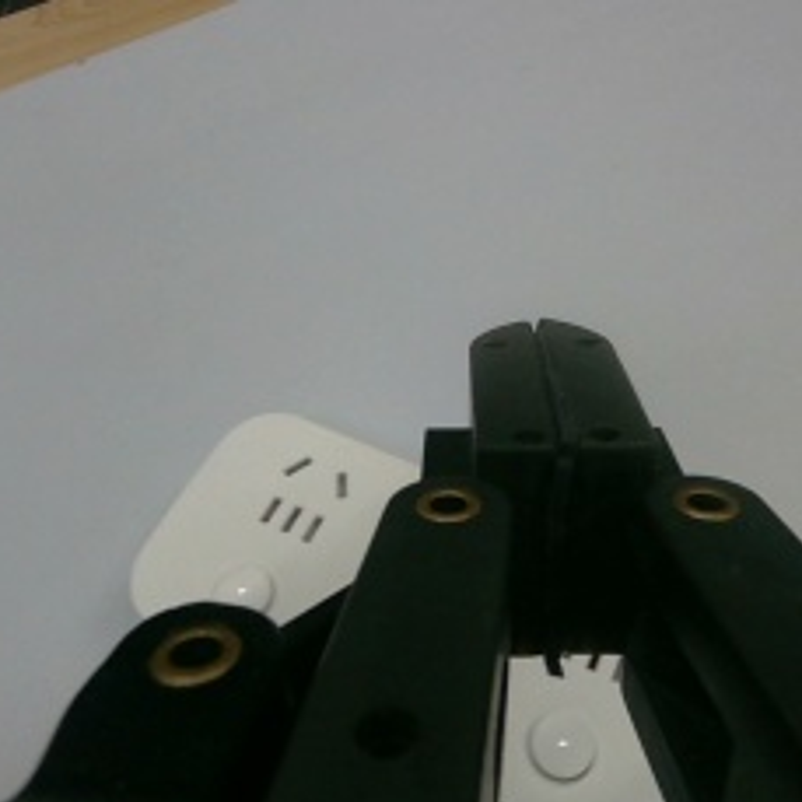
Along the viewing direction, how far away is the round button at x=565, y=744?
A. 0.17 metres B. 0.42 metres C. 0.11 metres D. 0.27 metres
A.
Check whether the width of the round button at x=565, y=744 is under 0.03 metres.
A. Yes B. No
A.
